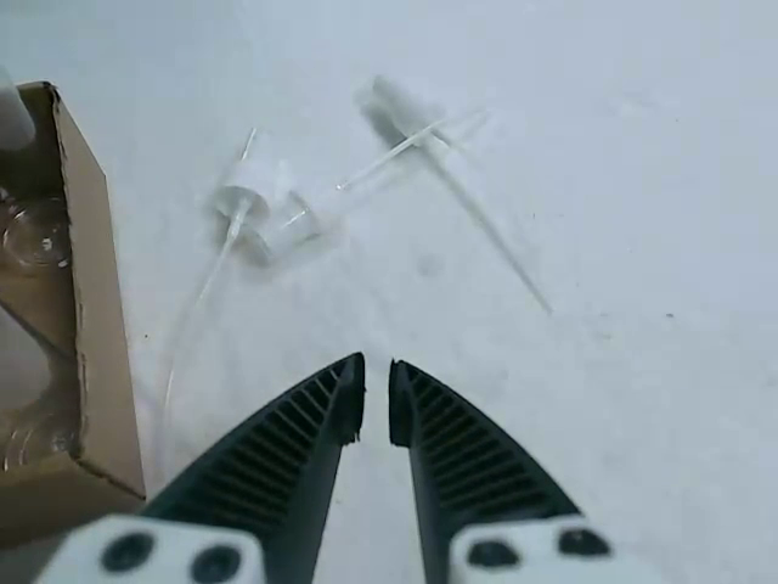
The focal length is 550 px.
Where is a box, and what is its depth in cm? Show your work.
Position in the image: (91, 280)
Edge pixels: (72, 121), (72, 526)
Size in pixels = 526 - 121 = 405 px
Actual size ~ 15.7 cm
Depth = focal length * actual size / size in pixels = 550 * 15.7 / 405 = 21.3 cm
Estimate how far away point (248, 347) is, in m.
0.222
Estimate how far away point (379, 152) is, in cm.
27.6
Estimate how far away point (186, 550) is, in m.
0.071
